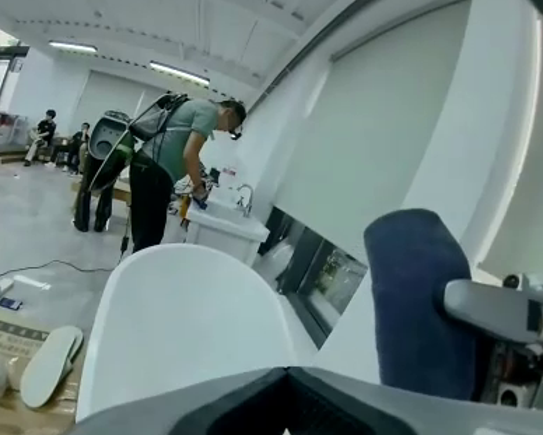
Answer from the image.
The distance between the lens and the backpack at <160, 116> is 1.22m.
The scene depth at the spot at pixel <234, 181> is 2.90m.
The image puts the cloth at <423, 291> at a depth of 0.10m.
